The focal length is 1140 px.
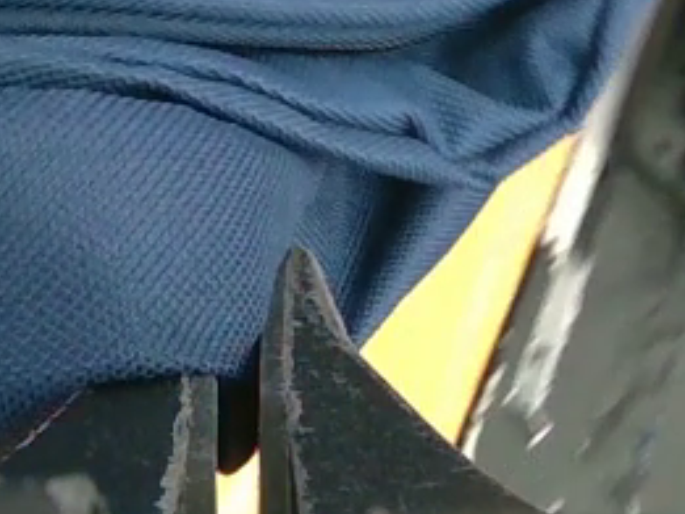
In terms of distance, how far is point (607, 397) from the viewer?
372mm

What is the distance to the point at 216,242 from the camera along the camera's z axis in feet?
0.34

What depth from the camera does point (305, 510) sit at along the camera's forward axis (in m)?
0.07

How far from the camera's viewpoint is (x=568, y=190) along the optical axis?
1.267ft

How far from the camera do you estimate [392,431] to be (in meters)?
0.09

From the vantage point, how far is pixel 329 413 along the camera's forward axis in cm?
9.3
